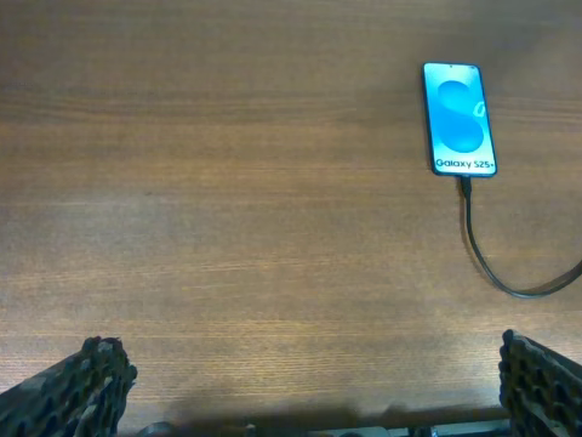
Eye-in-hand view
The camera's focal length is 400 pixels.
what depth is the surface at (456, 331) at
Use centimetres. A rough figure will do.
38 cm.
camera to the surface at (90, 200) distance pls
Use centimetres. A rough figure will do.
41 cm.
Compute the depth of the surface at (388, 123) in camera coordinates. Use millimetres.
461 mm.
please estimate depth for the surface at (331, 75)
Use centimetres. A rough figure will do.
48 cm.
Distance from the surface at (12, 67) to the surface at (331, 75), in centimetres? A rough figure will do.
37 cm.
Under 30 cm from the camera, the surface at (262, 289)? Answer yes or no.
No.
